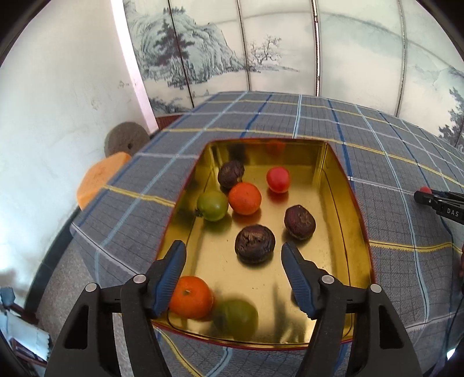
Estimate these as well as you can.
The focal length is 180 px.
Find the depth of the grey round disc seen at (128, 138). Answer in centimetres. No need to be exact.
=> ~131 centimetres
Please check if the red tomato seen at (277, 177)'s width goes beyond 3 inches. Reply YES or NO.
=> NO
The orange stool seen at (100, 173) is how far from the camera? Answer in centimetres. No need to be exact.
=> ~67 centimetres
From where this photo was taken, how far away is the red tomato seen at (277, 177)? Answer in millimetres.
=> ~213 millimetres
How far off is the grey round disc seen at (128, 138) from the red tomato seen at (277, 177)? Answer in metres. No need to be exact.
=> ~1.54 metres
